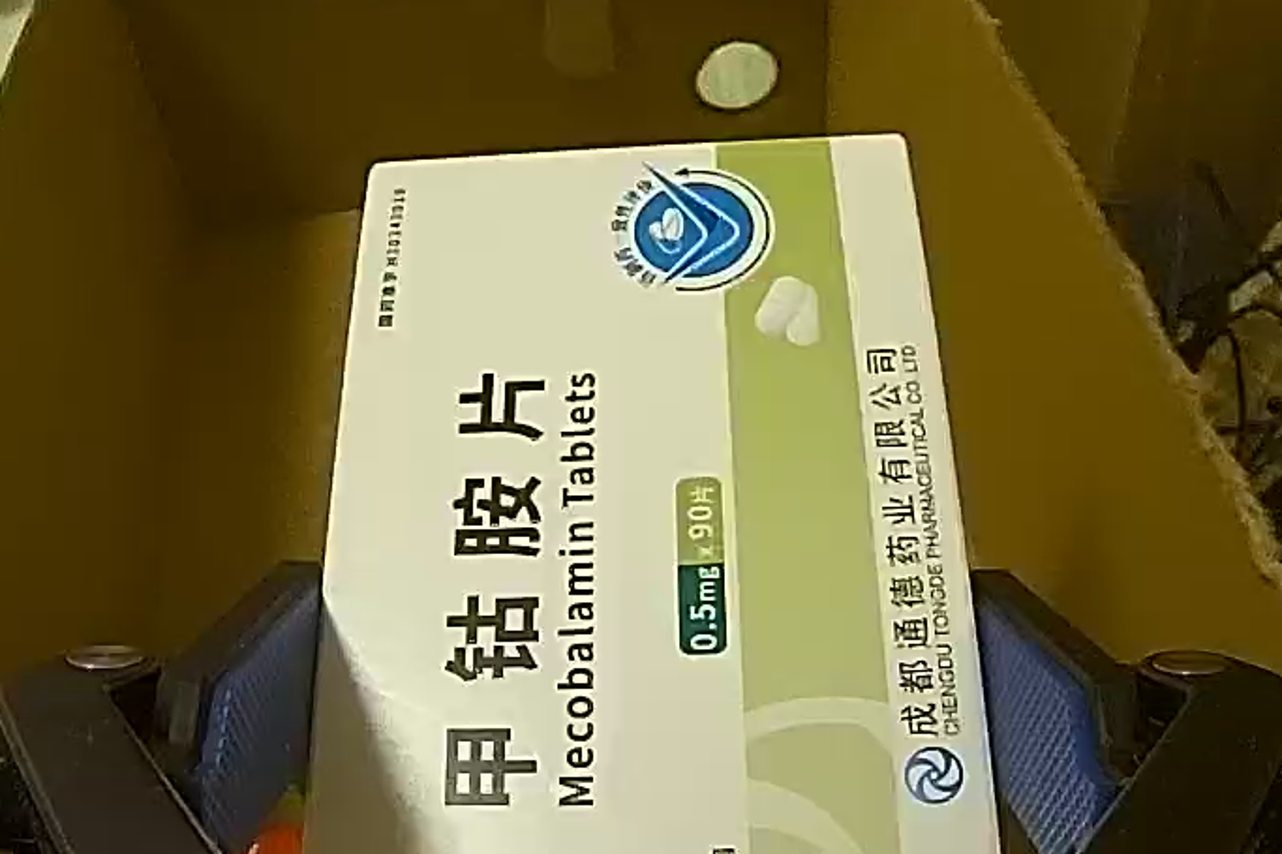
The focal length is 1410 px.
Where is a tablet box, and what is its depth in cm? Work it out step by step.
Position in the image: (652, 520)
Opposite edges: (323, 562), (967, 558)
Span in pixels = sqrt((967 - 323)**2 + (562 - 558)**2) = 644 px
True span ~ 6.3 cm
Depth = focal length * true span / span in pixels = 1410 * 6.3 / 644 = 13.8 cm
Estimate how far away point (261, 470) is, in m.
0.369
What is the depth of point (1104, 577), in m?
0.245
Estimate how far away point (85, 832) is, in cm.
6.9
